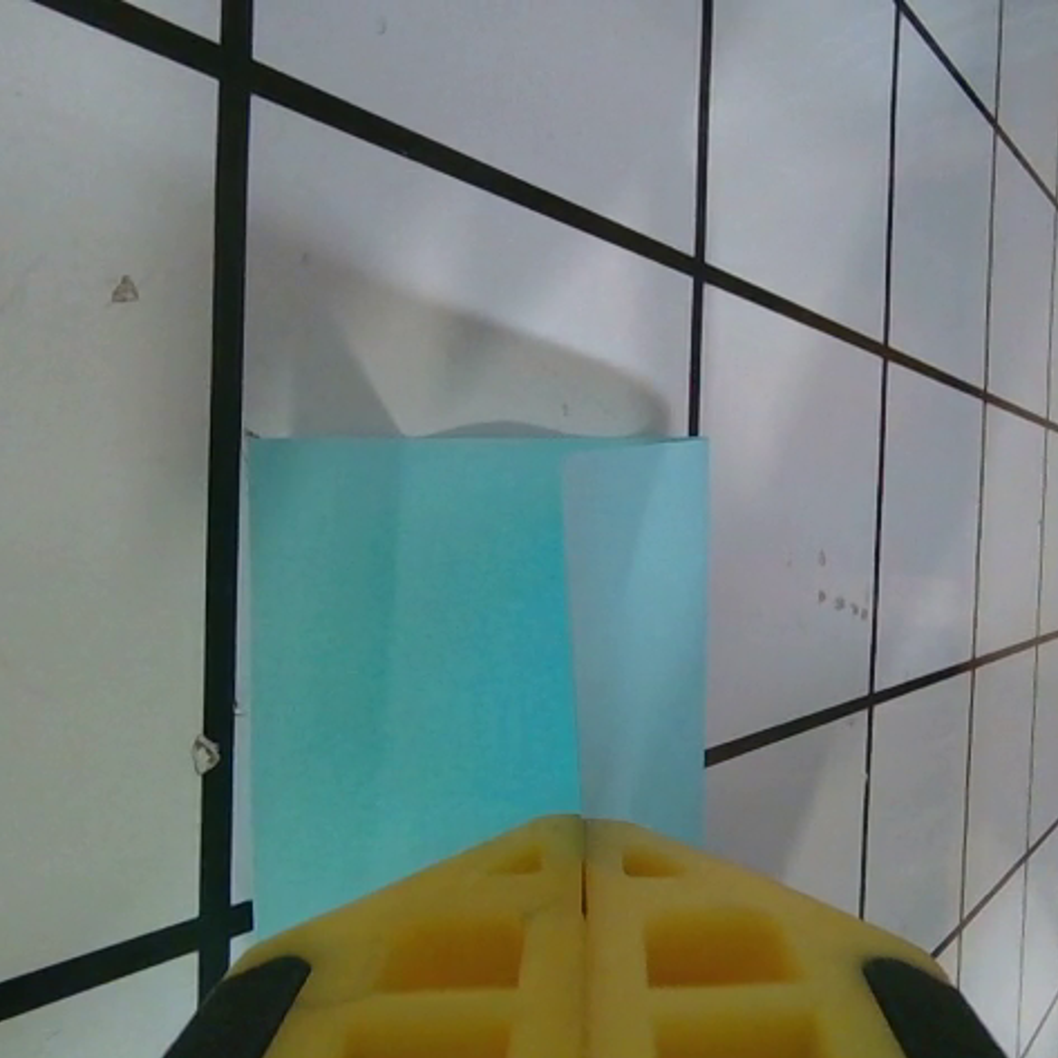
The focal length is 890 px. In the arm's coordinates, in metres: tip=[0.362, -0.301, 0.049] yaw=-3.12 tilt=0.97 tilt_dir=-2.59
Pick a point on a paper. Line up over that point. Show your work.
Paper: at (482, 613)
Going straight down, the gripper lands at: (399, 809)
Error right in the picture ~ 0.014 m
Error up in the picture ~ 0.024 m
Picture right, in the arm's axes = (cos(yaw), sin(yaw)) = (cos(-3.12), sin(-3.12)) = (-1.000, -0.022)
Picture up, in the arm's axes = (-sin(yaw), cos(yaw)) = (0.022, -1.000)
Move = error right * picture right + error up * picture up = 0.014 * (-1.000, -0.022) + 0.024 * (0.022, -1.000) = (-0.013, -0.024) m
New position = tip + move = (0.362, -0.301) + (-0.013, -0.024) = (0.349, -0.325) m
Distance to move = sqrt((-0.013)**2 + (-0.024)**2) = 0.027 m
Already lined up (within 0.02 m)? 0.027 >= 0.02, so no
